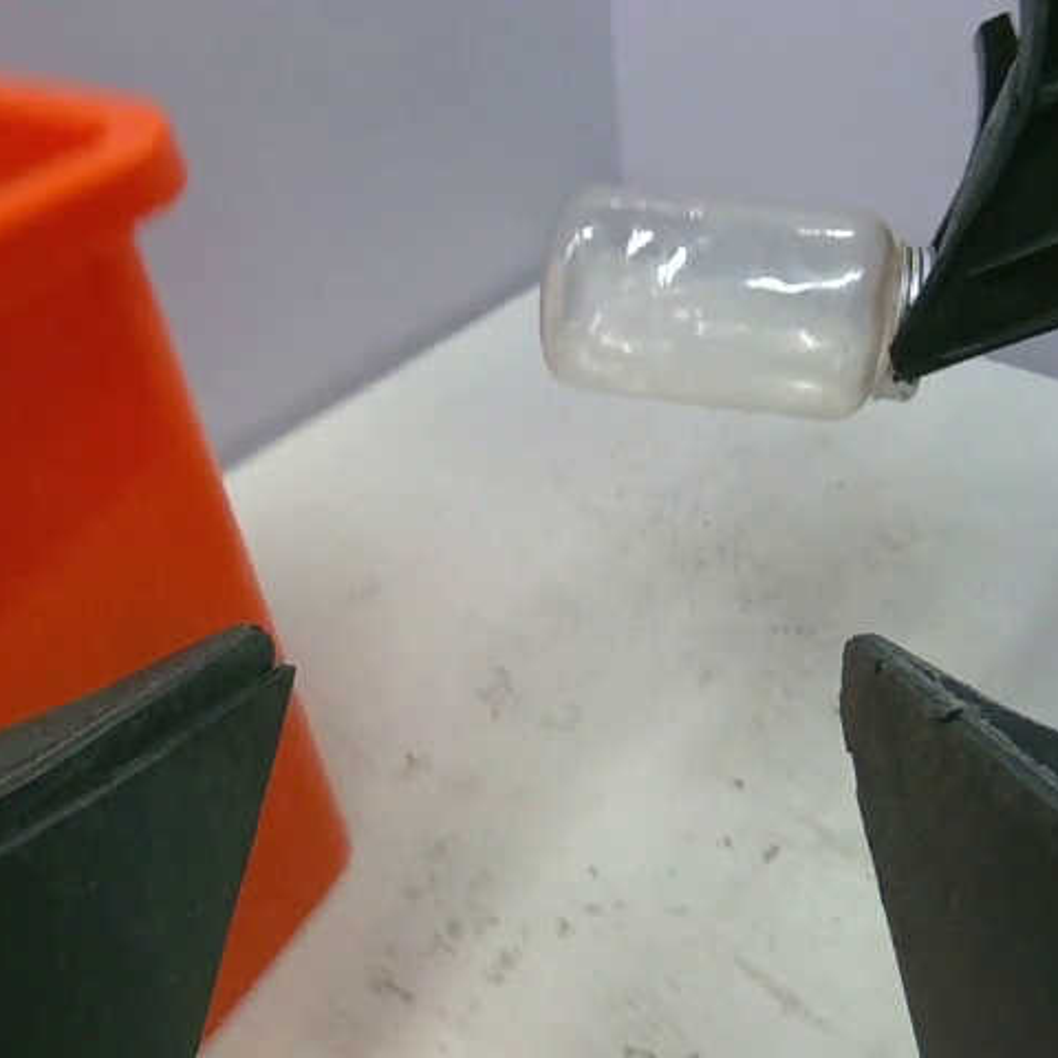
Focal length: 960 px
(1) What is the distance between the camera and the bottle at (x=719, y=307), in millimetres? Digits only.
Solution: 306
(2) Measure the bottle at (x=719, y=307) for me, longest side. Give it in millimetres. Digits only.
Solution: 114
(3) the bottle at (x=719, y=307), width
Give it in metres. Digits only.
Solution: 0.066
